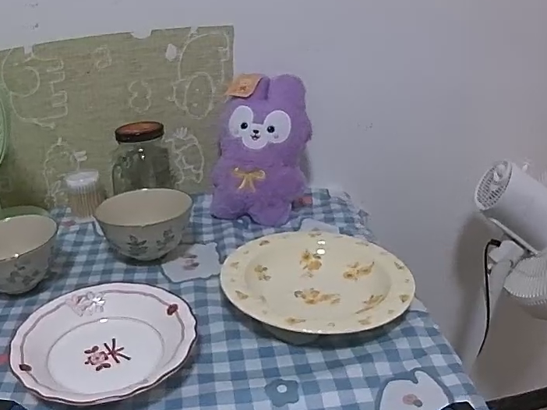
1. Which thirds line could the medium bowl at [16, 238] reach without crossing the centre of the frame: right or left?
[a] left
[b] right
[a] left
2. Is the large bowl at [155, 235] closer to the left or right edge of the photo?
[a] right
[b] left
[b] left
